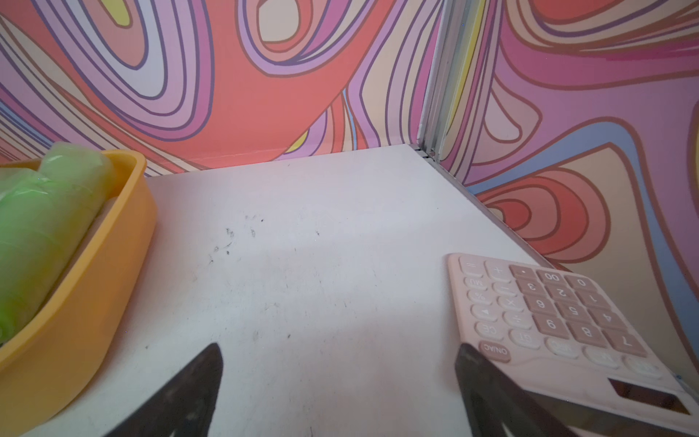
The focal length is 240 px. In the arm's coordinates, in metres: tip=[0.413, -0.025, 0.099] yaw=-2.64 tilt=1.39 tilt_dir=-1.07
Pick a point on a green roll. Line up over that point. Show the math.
Green roll: pixel (52, 201)
Spot straight below the gripper: (337, 431)
Error right in the picture ≈ -0.207 m
Error up in the picture ≈ 0.100 m
Picture right, in the arm's axes = (cos(yaw), sin(yaw)) = (cos(-2.64), sin(-2.64)) = (-0.877, -0.481)
Picture up, in the arm's axes = (-sin(yaw), cos(yaw)) = (0.481, -0.877)
Move = error right · picture right + error up · picture up = -0.207 · (-0.877, -0.481) + 0.100 · (0.481, -0.877) = (0.230, 0.012) m
Goal = tip + move = (0.413, -0.025) + (0.230, 0.012) = (0.643, -0.013) m
Length of the move = √(0.230² + 0.012²) = 0.230 m
Lined up before moving (within 0.02 m)? 0.230 ≥ 0.02, so no
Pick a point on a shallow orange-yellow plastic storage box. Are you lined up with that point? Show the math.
Shallow orange-yellow plastic storage box: pixel (52, 357)
Spot straight below the gripper: (337, 431)
Error right in the picture ≈ -0.153 m
Error up in the picture ≈ 0.016 m
Picture right, in the arm's axes = (cos(yaw), sin(yaw)) = (cos(-2.64), sin(-2.64)) = (-0.877, -0.481)
Picture up, in the arm's axes = (-sin(yaw), cos(yaw)) = (0.481, -0.877)
Move = error right · picture right + error up · picture up = -0.153 · (-0.877, -0.481) + 0.016 · (0.481, -0.877) = (0.142, 0.060) m
Goal = tip + move = (0.413, -0.025) + (0.142, 0.060) = (0.555, 0.035) m
Length of the move = √(0.142² + 0.060²) = 0.154 m
Lined up (within 0.02 m)? 0.154 ≥ 0.02, so no
